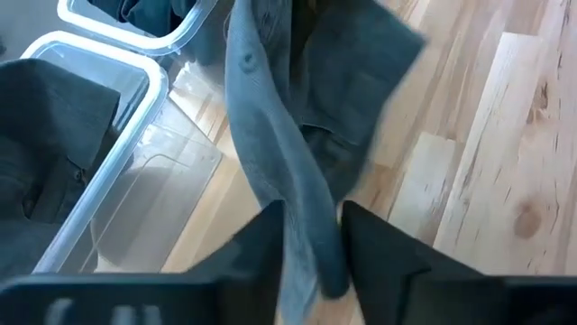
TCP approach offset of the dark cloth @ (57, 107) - 16.0 centimetres
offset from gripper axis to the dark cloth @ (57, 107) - left by 21.7 centimetres and up by 1.6 centimetres
